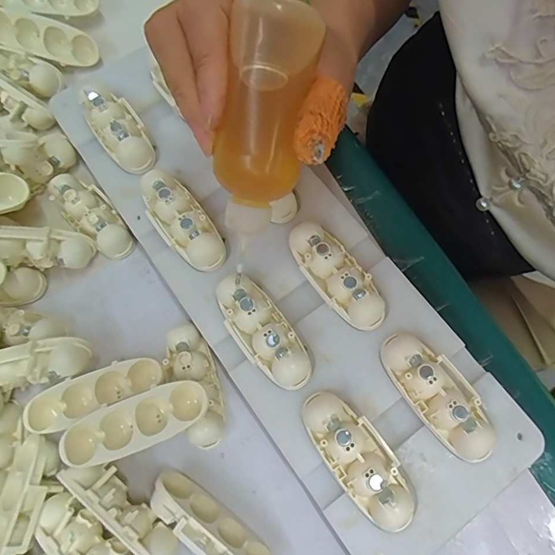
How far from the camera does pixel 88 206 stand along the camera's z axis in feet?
0.828

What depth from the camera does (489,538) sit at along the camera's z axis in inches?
7.33

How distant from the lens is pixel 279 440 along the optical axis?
0.620ft

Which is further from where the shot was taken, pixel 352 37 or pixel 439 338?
pixel 352 37

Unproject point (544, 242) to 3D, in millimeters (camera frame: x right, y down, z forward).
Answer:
(183, -24, 277)

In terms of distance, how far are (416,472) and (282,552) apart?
2.84 inches

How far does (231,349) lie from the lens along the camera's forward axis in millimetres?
208

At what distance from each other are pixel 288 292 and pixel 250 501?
10.2cm

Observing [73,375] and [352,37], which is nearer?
[73,375]

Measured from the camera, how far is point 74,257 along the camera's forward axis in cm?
23.7

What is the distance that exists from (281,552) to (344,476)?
0.163ft

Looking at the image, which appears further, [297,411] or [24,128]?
[24,128]

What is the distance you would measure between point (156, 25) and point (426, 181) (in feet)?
0.718

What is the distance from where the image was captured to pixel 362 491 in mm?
173

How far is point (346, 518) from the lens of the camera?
0.178 metres

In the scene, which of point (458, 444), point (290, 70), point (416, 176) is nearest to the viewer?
point (290, 70)

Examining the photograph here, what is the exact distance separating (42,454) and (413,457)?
16.7 cm

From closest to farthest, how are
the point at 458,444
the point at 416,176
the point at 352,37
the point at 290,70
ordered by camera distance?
the point at 290,70
the point at 458,444
the point at 352,37
the point at 416,176

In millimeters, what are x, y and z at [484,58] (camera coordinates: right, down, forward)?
(117, -124, 233)

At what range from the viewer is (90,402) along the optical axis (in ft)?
0.713

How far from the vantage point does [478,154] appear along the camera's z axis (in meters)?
0.292

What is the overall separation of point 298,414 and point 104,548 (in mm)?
97

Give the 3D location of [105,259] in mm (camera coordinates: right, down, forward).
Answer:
(-98, -10, 252)
